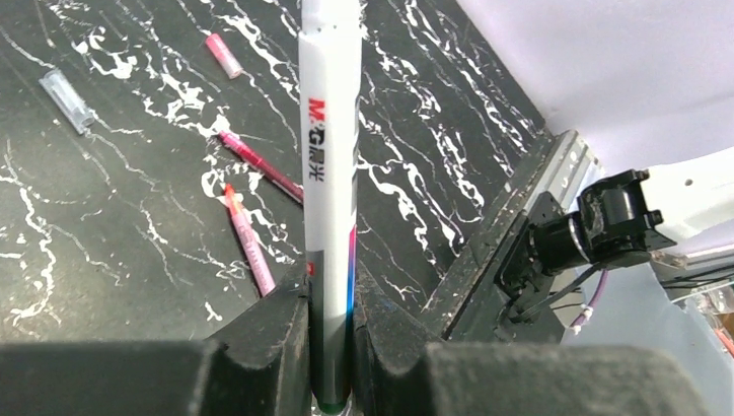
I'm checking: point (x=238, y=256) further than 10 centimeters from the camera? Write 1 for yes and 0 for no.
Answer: 1
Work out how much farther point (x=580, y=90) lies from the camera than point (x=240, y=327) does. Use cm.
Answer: 62.3 centimeters
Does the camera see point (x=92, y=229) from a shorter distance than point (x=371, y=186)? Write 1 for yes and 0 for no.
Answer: 1
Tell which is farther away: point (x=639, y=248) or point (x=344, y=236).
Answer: point (x=639, y=248)
